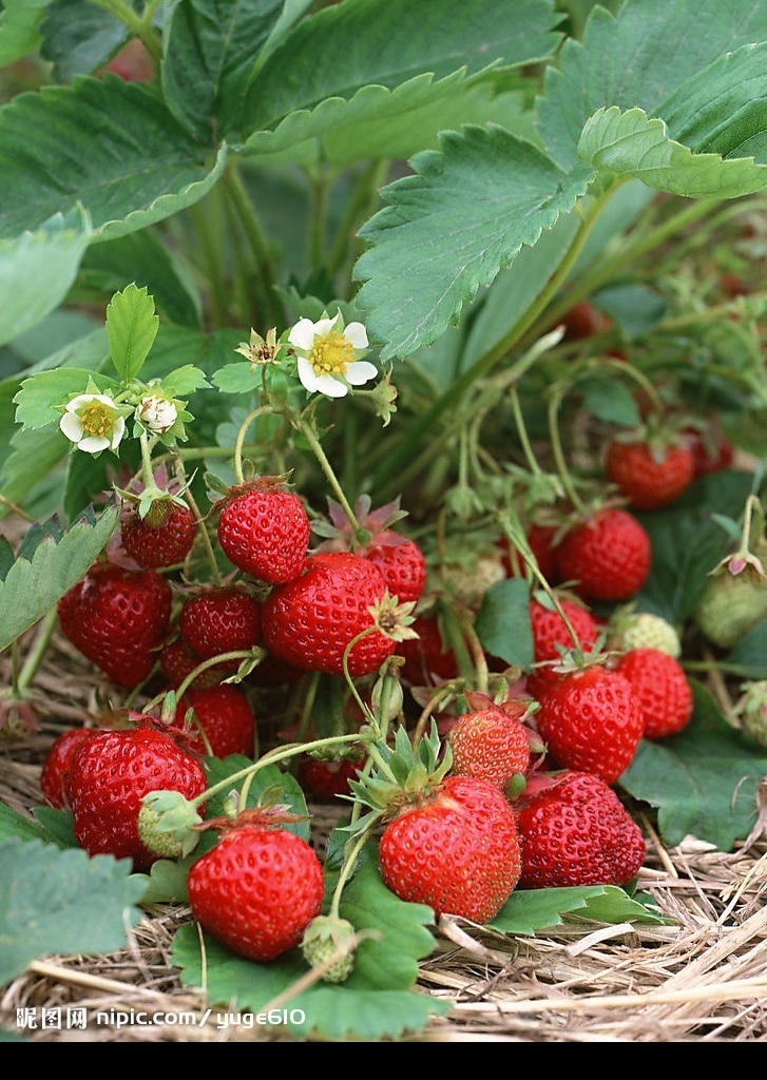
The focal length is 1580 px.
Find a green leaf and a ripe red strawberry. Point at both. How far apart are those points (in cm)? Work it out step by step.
Green leaf: pixel (326, 1002), depth ~ 36.2 cm
Ripe red strawberry: pixel (256, 888), depth ~ 37.6 cm
Difference in the image plane ~ 2.9 cm
Depth difference = 37.6 - 36.2 = 1.4 cm
Total distance = sqrt(difference in the image plane**2 + depth difference**2) = sqrt(2.9**2 + 1.4**2) = 3.2 cm
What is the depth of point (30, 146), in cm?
47.8
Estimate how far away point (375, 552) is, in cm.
44.1
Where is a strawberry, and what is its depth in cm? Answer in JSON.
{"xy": [127, 785], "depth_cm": 40.1}
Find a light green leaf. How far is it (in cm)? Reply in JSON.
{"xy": [456, 231], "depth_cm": 43.9}
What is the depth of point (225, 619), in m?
0.43
